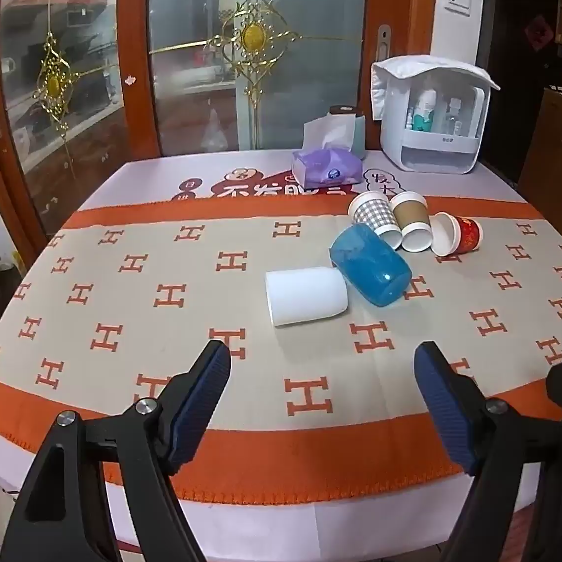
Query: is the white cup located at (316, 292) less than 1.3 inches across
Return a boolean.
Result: false
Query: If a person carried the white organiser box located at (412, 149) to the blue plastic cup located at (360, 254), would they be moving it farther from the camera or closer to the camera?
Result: closer
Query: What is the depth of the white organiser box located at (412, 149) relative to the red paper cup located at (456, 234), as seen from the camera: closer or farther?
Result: farther
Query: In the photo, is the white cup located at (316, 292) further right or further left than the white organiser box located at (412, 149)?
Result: left
